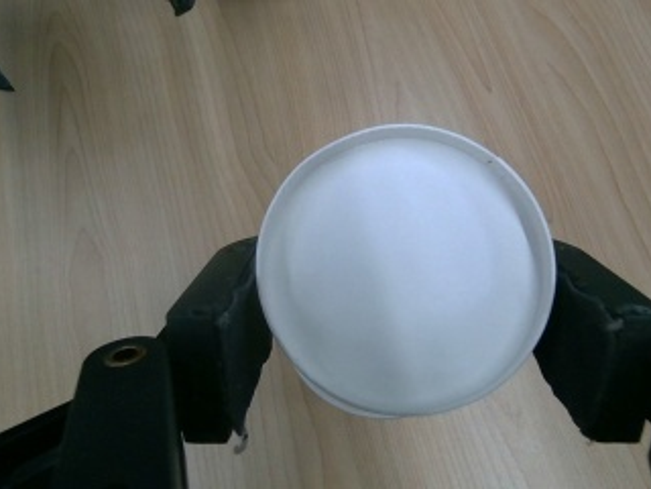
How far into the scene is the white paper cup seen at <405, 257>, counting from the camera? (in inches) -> 3.2
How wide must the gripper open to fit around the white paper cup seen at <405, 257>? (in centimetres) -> 5.2
